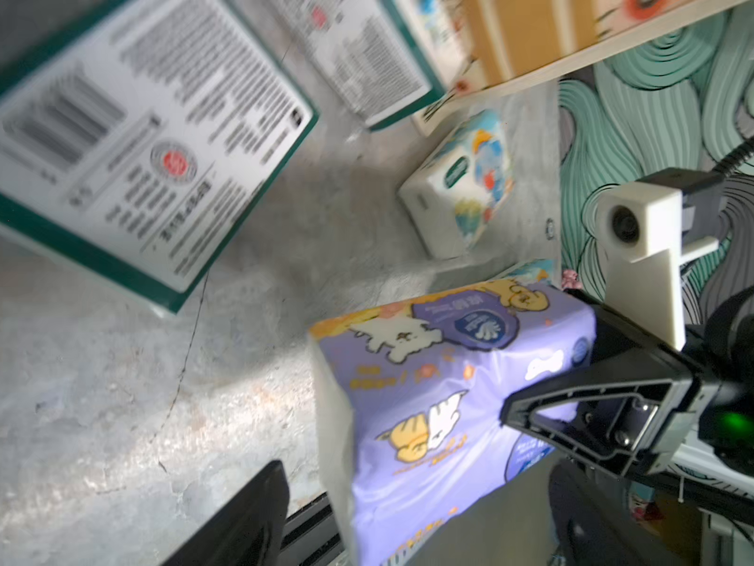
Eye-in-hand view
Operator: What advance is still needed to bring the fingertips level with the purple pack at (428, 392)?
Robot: 27 millimeters.
